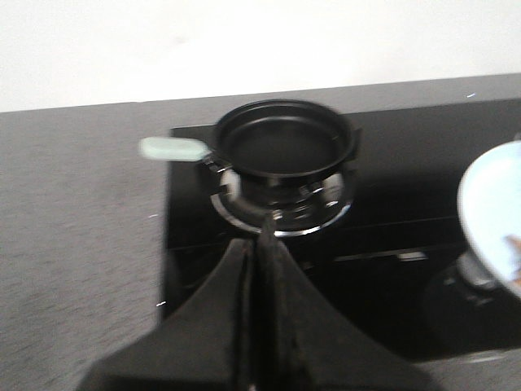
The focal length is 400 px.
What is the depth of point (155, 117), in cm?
66.0
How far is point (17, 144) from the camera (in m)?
0.606
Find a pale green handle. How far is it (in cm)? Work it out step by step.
Pixel: (156, 148)
Opposite edges: (139, 149), (207, 149)
Apparent span = 207 - 139 = 68 px
Actual span: about 6.9 cm
Distance = focal length * actual span / apparent span = 400 * 6.9 / 68 = 40.6 cm
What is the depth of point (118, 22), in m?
0.615
